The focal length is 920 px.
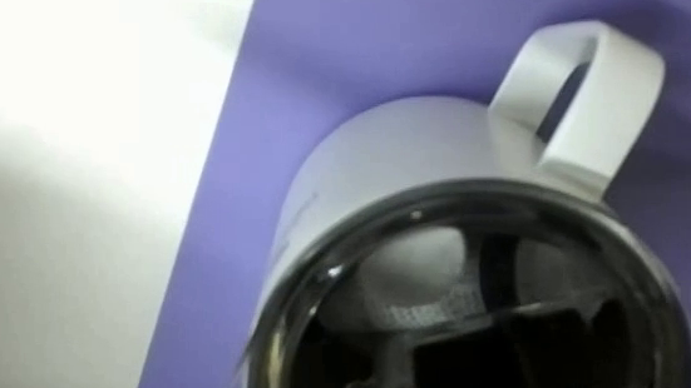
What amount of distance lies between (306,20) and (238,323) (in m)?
0.091

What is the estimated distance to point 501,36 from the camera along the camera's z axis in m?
0.250

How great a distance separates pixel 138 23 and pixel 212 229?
0.060m

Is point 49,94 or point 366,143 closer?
point 366,143

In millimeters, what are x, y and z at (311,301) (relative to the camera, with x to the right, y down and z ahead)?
(-6, 20, 169)

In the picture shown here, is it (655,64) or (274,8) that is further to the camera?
(274,8)

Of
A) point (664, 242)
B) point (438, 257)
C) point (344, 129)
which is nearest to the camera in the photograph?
point (438, 257)

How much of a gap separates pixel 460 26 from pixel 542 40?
0.113 feet

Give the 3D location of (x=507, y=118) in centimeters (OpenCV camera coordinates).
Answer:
(3.9, -1.8, 22.4)

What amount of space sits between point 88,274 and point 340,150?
9.3 centimetres

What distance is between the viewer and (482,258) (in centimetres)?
17.2

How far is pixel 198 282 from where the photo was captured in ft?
0.888

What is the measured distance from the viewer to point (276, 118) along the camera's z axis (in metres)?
0.257

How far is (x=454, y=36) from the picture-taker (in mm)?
250

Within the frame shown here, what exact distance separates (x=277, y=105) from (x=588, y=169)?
10.8 cm

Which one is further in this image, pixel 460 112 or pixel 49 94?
pixel 49 94

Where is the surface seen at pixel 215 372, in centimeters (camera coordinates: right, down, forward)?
(-4.0, 5.5, 27.9)

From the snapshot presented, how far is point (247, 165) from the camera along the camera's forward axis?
0.261 meters

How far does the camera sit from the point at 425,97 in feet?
0.836

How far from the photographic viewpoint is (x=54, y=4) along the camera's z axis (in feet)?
0.817

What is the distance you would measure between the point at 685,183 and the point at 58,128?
0.176 meters

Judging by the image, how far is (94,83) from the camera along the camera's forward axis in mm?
255

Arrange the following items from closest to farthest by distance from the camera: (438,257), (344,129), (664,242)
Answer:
(438,257), (344,129), (664,242)
